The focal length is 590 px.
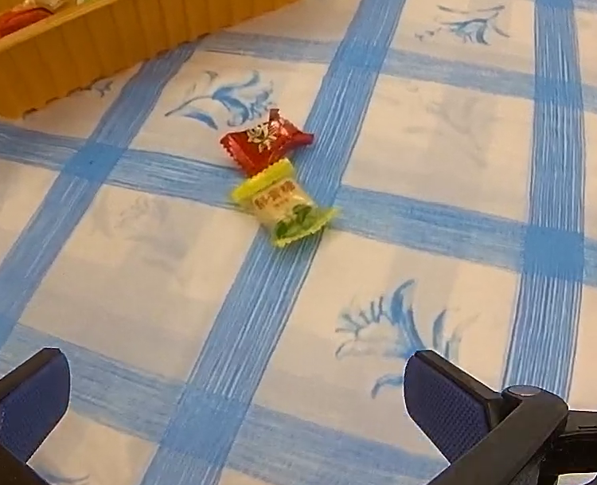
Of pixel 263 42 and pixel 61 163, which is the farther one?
pixel 263 42

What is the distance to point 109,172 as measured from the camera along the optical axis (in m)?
0.301

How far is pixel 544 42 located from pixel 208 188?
22.8 cm

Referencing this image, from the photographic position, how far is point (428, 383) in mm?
124

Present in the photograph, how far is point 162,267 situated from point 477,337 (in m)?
0.139

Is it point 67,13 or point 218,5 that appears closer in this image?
point 67,13

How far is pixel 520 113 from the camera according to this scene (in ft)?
0.988

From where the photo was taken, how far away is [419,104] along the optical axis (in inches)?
12.24

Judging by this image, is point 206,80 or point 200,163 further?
point 206,80

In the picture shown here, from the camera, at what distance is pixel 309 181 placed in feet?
0.938

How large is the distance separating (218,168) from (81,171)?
7.6cm

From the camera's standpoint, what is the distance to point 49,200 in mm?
293

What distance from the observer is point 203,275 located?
0.258 metres

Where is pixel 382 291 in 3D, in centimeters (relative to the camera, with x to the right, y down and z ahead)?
(3.5, 2.0, 24.7)

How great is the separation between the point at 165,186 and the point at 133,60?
0.108 m

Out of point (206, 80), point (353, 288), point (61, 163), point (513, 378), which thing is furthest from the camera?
point (206, 80)

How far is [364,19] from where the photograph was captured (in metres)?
0.362

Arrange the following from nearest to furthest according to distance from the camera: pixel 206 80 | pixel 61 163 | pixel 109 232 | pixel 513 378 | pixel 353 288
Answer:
pixel 513 378
pixel 353 288
pixel 109 232
pixel 61 163
pixel 206 80

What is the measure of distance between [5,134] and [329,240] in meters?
0.213

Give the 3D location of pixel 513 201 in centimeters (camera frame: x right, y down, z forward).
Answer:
(10.2, -1.8, 26.8)

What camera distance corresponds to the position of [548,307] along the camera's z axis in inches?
9.25

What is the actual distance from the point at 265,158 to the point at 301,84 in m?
0.069

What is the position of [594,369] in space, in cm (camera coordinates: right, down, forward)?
(12.0, 5.2, 21.7)
